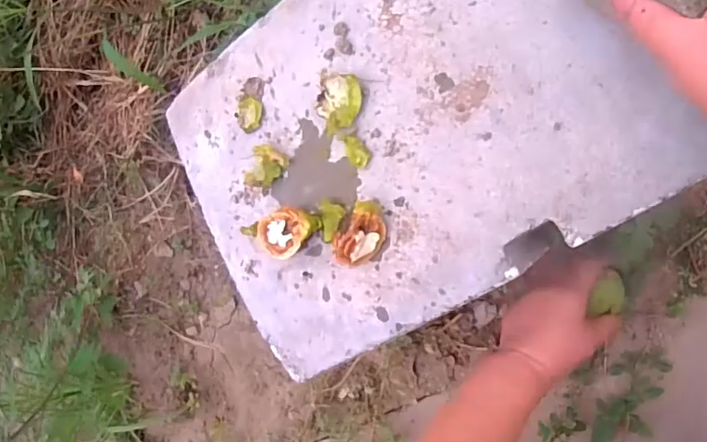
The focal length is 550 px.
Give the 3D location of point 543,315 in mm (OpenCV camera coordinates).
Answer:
(142, 72, 394)

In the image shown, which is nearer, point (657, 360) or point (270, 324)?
point (270, 324)

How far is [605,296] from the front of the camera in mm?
411

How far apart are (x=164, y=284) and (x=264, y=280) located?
380mm

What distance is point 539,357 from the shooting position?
371 mm

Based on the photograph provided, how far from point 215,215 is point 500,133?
23.0 centimetres

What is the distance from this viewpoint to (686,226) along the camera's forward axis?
452 millimetres

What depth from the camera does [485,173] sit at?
1.073ft

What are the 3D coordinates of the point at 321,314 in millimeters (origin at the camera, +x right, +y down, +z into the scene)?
(-24, 66, 391)

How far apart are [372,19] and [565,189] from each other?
17.1 centimetres

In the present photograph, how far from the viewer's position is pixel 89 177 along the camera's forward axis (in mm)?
760

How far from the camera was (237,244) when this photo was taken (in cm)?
42.3

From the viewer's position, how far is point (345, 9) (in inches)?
14.39

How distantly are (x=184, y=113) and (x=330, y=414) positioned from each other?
1.278 feet

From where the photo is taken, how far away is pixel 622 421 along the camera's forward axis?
1.514 feet

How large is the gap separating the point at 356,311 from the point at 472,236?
0.099 m

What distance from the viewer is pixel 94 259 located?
0.761 metres

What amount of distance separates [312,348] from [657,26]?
31.1 centimetres

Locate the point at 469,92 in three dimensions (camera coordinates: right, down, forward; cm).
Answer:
(6.9, -8.0, 32.8)
